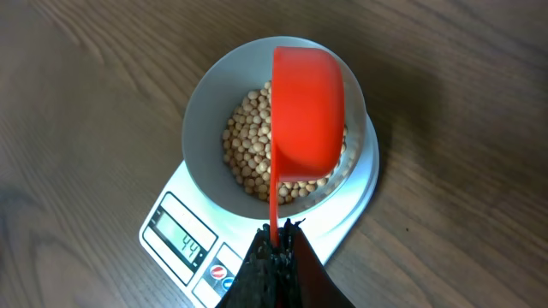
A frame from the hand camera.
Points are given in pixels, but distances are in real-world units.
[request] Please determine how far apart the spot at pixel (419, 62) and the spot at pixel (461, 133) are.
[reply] About 6.8cm
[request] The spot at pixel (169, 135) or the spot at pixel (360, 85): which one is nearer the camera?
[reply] The spot at pixel (360, 85)
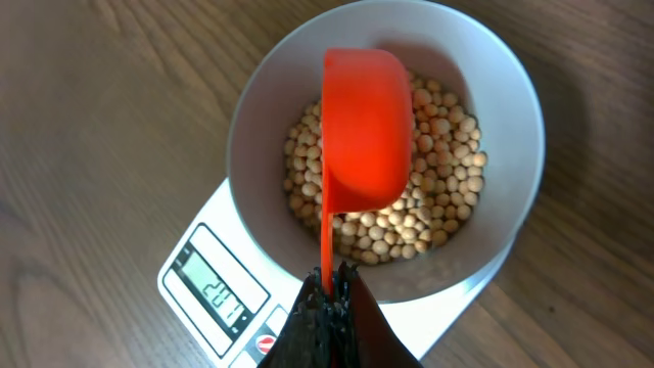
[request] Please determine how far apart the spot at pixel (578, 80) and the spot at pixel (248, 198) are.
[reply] About 19.0cm
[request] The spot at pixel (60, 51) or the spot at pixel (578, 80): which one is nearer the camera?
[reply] The spot at pixel (578, 80)
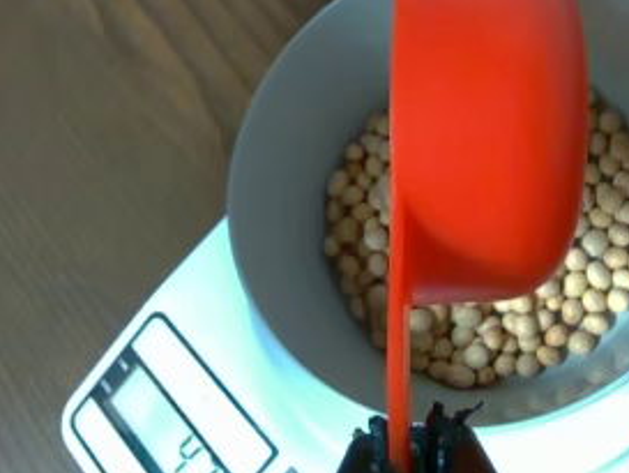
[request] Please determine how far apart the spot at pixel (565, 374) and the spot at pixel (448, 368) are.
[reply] About 3.1cm
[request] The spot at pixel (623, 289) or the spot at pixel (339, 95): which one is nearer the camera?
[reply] The spot at pixel (623, 289)
